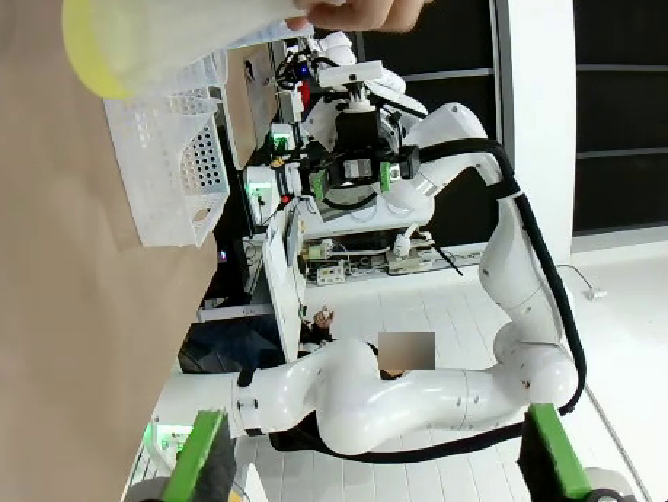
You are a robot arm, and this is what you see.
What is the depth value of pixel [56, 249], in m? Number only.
0.420

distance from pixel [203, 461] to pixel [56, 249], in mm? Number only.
375

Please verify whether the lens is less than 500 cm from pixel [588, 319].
Yes

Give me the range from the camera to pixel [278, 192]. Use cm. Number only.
197.7

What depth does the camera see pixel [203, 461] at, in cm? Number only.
11.6

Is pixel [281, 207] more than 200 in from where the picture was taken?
No

